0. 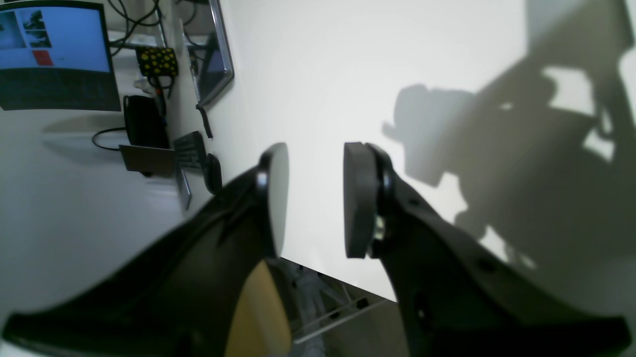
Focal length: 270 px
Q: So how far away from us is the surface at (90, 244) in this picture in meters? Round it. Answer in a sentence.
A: I'd say 1.11 m.
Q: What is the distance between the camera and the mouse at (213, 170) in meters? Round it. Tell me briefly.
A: Looks like 0.69 m.
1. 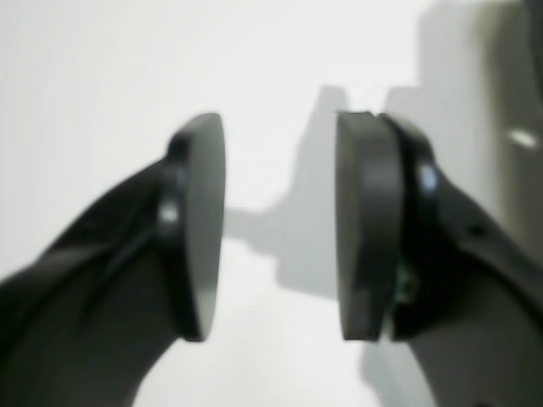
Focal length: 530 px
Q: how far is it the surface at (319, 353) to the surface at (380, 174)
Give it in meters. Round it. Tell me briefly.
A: Approximately 0.12 m.
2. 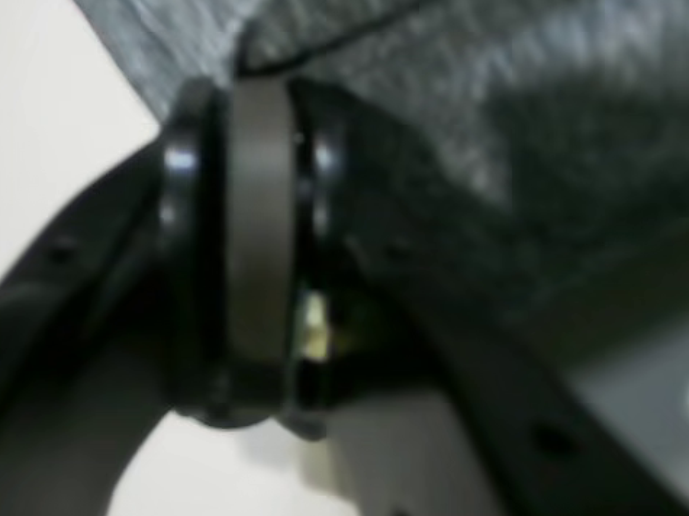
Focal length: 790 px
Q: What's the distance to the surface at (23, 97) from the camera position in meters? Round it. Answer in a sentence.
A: The camera is 0.28 m from the surface at (23, 97).
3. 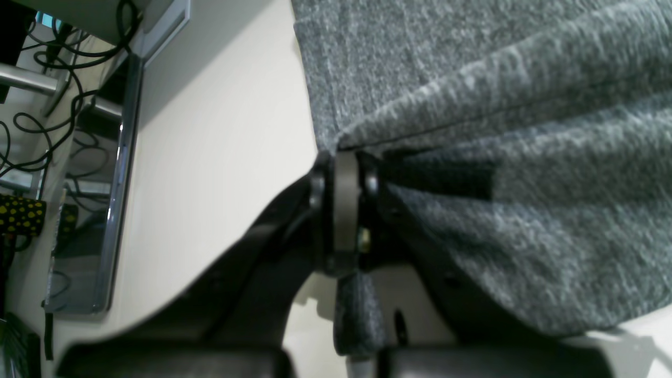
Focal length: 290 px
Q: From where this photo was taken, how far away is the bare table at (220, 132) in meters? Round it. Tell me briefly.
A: About 0.26 m.
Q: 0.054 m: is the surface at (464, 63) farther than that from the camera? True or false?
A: true
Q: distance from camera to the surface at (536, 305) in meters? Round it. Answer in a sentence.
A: It's roughly 0.10 m from the lens.
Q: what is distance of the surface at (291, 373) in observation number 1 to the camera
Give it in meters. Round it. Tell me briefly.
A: Depth: 0.20 m.
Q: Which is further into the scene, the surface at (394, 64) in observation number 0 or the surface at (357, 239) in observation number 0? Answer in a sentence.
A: I'd go with the surface at (394, 64) in observation number 0.
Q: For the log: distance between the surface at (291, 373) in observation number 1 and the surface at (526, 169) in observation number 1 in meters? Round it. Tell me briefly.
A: Straight line: 0.11 m.
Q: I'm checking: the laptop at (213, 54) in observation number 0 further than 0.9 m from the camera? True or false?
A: false
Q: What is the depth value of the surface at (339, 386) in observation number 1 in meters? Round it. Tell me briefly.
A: Close to 0.19 m.
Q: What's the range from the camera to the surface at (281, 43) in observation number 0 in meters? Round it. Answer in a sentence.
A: The camera is 0.33 m from the surface at (281, 43) in observation number 0.
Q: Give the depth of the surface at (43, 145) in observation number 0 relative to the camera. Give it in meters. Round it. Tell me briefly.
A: Looks like 1.11 m.
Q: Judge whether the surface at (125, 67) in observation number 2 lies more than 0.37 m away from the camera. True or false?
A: false
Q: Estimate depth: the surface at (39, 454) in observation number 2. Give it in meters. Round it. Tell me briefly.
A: 0.07 m, roughly.
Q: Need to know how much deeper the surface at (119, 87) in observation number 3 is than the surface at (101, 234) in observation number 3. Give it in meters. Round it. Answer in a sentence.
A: The surface at (119, 87) in observation number 3 sits 0.07 m further back.
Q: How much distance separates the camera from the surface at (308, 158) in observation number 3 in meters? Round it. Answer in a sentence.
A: I'd say 0.18 m.
